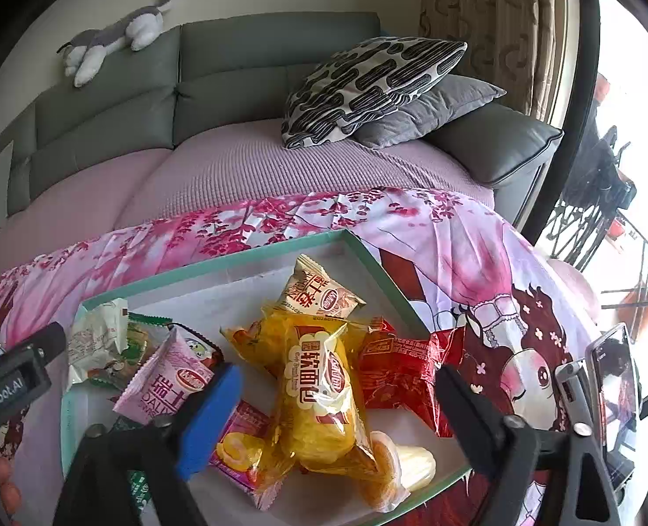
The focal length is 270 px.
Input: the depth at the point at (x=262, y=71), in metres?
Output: ~0.746 metres
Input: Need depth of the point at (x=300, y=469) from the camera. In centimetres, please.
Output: ~12.9 centimetres
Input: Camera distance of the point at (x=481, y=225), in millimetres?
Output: ~340 millimetres
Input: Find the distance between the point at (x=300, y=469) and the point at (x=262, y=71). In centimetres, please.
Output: ~102.7 centimetres
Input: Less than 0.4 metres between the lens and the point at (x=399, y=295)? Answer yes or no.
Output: Yes
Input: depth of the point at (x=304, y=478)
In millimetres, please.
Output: ~126 millimetres
